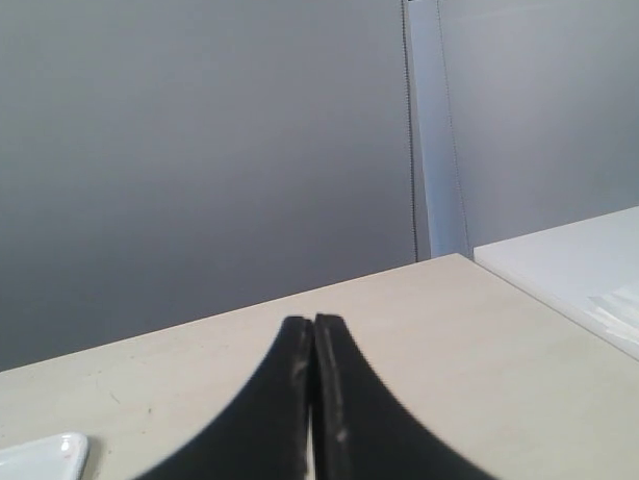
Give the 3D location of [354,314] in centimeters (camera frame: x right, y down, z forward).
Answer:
(4.4, 9.4, 65.3)

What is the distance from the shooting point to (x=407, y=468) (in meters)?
0.064

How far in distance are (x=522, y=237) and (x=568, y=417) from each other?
1.161 feet

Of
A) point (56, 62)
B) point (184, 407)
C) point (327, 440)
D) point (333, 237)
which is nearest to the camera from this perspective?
point (327, 440)

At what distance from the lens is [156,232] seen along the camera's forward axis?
0.907 meters

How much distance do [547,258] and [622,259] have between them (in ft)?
0.272

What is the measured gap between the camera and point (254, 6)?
33.33 inches

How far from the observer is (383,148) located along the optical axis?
1016 mm

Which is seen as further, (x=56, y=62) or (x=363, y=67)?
(x=363, y=67)

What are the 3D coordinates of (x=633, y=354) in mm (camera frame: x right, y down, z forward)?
(294, 107, 492)

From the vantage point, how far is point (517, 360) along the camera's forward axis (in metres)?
0.515

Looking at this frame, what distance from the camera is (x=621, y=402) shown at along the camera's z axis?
0.441 metres

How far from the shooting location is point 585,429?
42.1 centimetres

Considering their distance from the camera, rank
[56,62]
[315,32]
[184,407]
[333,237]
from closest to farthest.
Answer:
[184,407] → [56,62] → [315,32] → [333,237]

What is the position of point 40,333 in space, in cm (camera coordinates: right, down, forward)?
(-47.9, 16.0, 89.5)

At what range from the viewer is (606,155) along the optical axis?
1077mm

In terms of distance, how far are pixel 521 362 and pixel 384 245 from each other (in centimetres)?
58.4

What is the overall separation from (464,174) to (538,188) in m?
0.170

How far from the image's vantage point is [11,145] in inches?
31.45

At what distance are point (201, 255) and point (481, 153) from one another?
581 mm

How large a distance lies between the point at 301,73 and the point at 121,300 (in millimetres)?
517

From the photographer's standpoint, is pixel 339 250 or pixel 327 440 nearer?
pixel 327 440

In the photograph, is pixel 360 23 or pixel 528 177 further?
pixel 528 177
